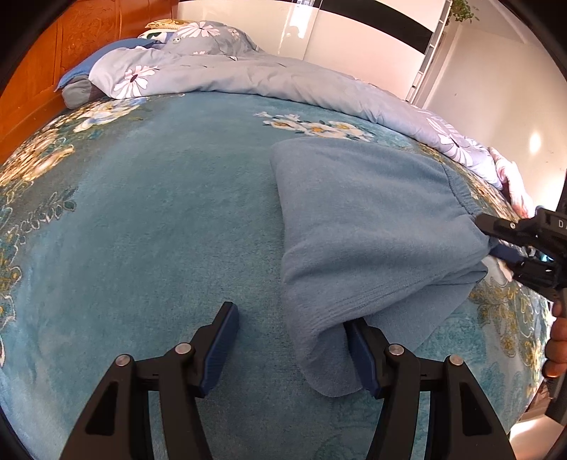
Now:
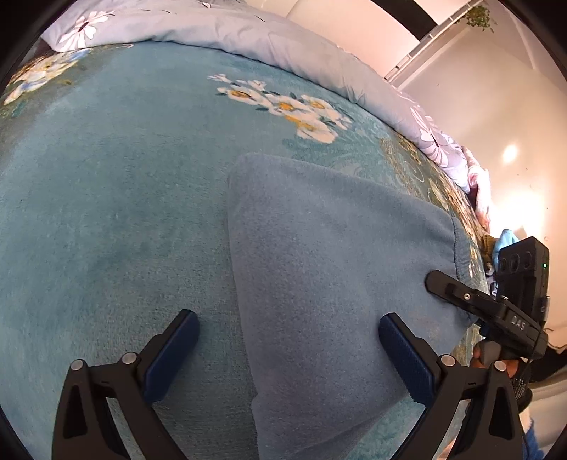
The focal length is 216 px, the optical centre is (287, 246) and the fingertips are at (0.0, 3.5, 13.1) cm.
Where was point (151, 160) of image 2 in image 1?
[225, 160]
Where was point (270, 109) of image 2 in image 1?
[305, 132]
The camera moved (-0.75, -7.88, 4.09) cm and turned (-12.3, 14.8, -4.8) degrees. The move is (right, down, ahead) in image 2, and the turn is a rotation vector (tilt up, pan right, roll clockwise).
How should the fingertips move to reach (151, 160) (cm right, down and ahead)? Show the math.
Same point in image 1: (225, 160)
Lens distortion: large, but it has little effect on this depth
Without the rotation = (225, 160) rotated by (12.3, -14.8, 4.8) degrees = (156, 75)
Shift in y = 75 - 160 = -85 px
Pixels from centre = 75 - 246 = -171 px
Depth = (focal length * move down - pixels from centre * move ahead) / shift = (216 * (-7.88) - (-171) * 4.09) / (-85) = (-1702.08 - (-699.39)) / (-85) = -1002.69 / (-85) = 11.8 cm
Right of the camera: about -9.3 cm
Down from the camera: about -5.9 cm
From the fingertips = (right, down, depth) - fingertips = (-9.3, -5.9, 11.8) - (0.0, 3.5, 13.1) = (-9.3, -9.4, -1.3) cm
Between the fingers? no
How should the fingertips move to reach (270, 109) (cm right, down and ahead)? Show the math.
Same point in image 1: (305, 132)
Lens distortion: too large to triangulate
Depth by eye: about 22.8 cm
Right of the camera: about -2.1 cm
Down from the camera: about -17.0 cm
From the fingertips = (right, down, depth) - fingertips = (-2.1, -17.0, 22.8) - (0.0, 3.5, 13.1) = (-2.1, -20.5, 9.7) cm
Between the fingers? no
